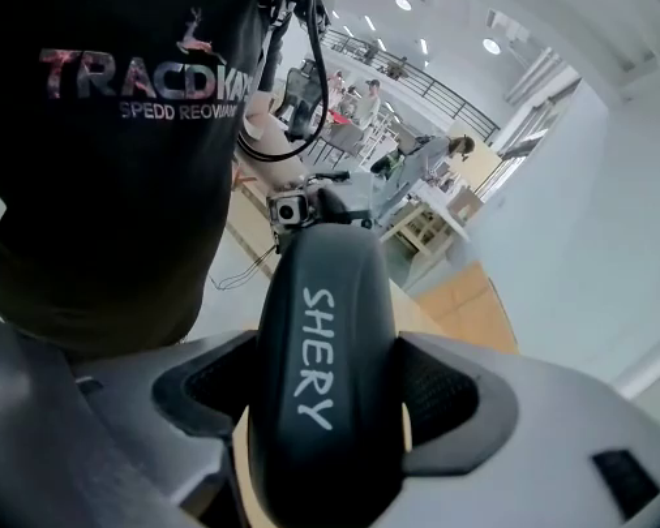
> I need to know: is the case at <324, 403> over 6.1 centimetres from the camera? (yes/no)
yes
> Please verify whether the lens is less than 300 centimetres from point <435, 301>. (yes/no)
yes
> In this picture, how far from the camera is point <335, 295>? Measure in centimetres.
9.8 centimetres
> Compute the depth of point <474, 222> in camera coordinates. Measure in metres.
1.836 metres
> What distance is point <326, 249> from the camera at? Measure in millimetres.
106 millimetres
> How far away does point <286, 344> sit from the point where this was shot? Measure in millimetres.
85 millimetres
